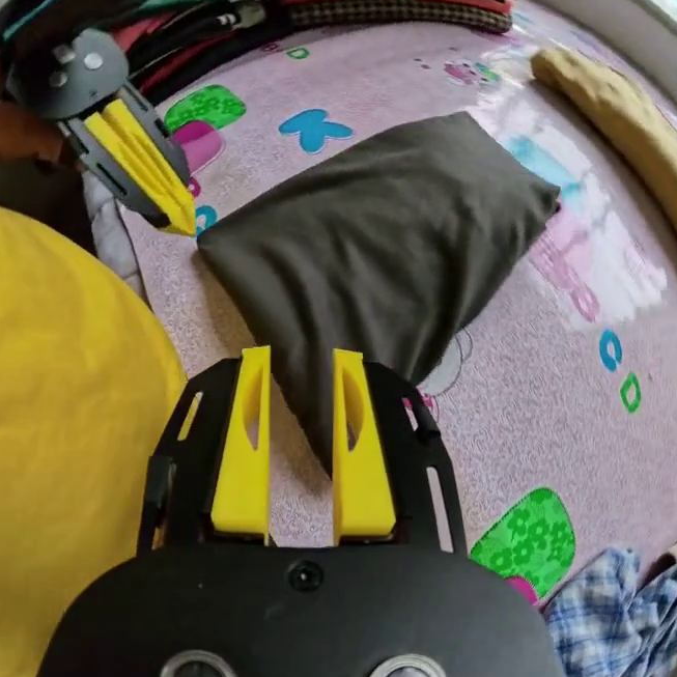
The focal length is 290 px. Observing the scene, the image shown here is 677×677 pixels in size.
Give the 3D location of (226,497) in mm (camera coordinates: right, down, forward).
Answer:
(-26, 38, 59)

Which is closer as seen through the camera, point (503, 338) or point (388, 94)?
point (503, 338)

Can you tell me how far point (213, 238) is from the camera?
290mm

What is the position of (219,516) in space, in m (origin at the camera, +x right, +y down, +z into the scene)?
(-0.026, 0.041, 0.055)

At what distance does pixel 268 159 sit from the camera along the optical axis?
36.6 cm

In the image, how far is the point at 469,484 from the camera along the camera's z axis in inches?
10.34

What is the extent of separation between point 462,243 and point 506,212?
0.237ft

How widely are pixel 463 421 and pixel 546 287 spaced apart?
0.199 meters

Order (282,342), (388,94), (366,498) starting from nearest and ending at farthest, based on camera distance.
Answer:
(366,498) → (282,342) → (388,94)

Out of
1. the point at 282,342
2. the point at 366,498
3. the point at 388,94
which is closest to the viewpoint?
the point at 366,498

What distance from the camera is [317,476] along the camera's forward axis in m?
0.263

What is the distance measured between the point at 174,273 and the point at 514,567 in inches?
21.20

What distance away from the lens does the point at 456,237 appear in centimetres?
27.5

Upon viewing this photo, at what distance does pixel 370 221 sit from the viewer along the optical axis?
0.943 ft

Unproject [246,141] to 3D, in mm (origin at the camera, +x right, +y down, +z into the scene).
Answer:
(-134, -309, 377)

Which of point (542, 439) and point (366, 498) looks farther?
point (542, 439)

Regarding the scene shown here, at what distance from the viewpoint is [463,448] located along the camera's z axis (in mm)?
272

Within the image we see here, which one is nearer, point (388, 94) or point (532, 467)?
point (532, 467)

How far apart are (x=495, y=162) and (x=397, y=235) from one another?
185 millimetres

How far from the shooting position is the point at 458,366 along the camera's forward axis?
11.54 inches

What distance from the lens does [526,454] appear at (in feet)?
0.882

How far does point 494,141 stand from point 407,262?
260mm

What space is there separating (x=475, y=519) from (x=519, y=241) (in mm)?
294
